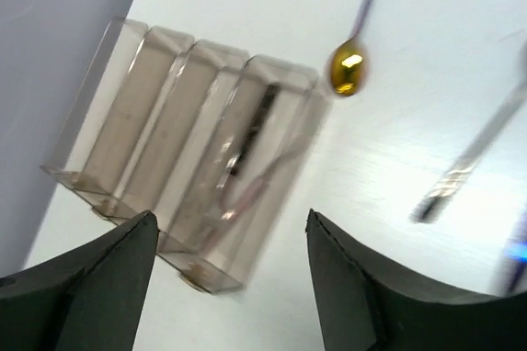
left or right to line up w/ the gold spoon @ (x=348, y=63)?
Right.

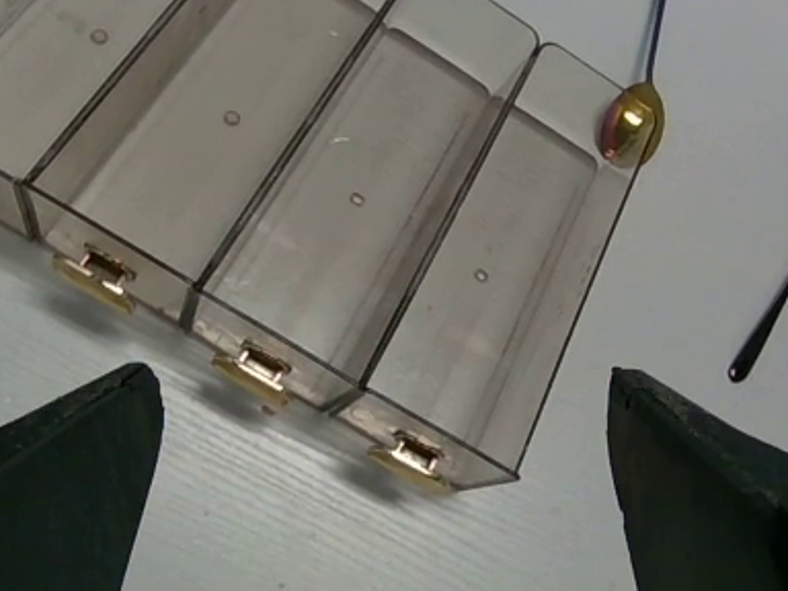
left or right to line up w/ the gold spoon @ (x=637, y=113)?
Right.

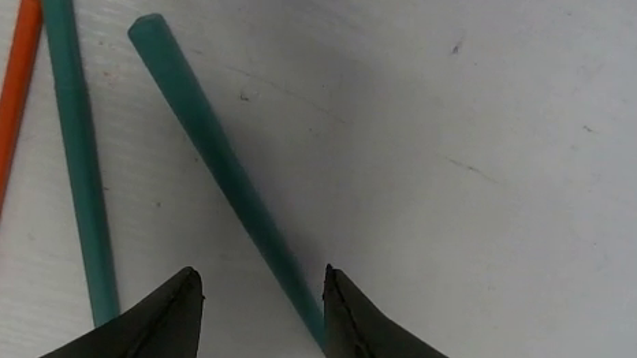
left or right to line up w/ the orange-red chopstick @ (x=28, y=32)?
Left.

